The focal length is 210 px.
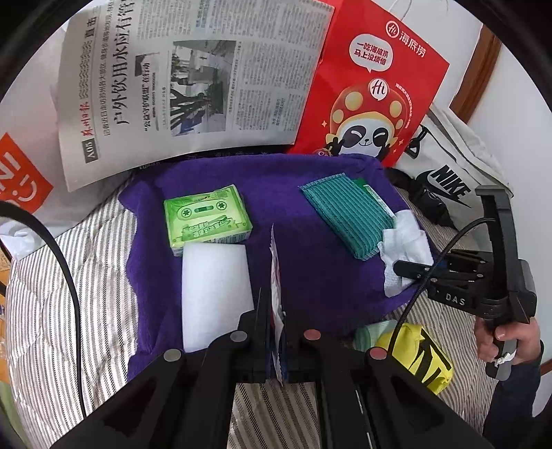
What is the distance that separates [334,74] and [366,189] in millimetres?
176

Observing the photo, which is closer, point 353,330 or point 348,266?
point 353,330

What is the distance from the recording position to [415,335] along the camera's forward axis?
0.129m

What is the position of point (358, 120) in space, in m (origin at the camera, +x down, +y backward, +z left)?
(-0.166, -0.244, -0.119)

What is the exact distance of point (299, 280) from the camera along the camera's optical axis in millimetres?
196

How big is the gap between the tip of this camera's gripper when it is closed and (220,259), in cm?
5.0

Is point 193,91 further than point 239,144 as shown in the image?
No

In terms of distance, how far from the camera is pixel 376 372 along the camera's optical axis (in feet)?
0.178

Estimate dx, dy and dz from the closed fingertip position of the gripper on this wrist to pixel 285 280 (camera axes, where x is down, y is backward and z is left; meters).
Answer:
(0.002, -0.063, -0.012)

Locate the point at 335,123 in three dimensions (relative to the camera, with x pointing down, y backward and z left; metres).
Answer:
(-0.156, -0.244, -0.083)

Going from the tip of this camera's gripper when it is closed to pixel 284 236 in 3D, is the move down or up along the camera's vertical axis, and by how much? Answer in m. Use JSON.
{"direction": "up", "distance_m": 0.039}

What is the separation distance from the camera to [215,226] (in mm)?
177

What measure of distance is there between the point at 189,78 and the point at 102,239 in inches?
7.42

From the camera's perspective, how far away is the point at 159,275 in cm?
15.2

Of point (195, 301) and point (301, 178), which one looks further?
point (301, 178)

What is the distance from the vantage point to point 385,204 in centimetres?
28.5

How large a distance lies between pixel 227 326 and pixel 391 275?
0.188m

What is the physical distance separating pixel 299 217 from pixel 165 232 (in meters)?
0.144

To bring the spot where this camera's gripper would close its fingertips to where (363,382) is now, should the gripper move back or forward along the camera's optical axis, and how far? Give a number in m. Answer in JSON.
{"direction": "back", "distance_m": 0.071}

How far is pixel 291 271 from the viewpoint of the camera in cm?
19.9

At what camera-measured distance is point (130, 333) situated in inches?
5.42

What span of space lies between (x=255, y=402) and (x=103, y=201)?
0.273 m

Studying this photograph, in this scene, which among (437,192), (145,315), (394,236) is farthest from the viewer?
(437,192)

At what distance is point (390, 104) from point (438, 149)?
0.497 feet

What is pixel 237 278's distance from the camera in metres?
0.149

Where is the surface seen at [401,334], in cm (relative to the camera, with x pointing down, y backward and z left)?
(7.6, -13.5, -10.4)

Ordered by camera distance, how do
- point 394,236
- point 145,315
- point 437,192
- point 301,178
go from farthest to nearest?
point 437,192 > point 301,178 > point 394,236 > point 145,315
